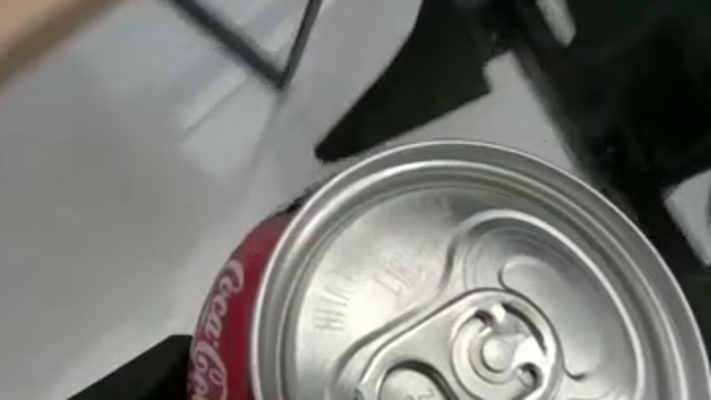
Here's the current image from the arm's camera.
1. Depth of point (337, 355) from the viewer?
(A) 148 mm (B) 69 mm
B
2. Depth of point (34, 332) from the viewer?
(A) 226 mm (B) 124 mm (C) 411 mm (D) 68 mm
A
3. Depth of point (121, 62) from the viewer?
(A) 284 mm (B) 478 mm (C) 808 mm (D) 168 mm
A
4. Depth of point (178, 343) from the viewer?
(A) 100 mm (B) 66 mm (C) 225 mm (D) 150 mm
A
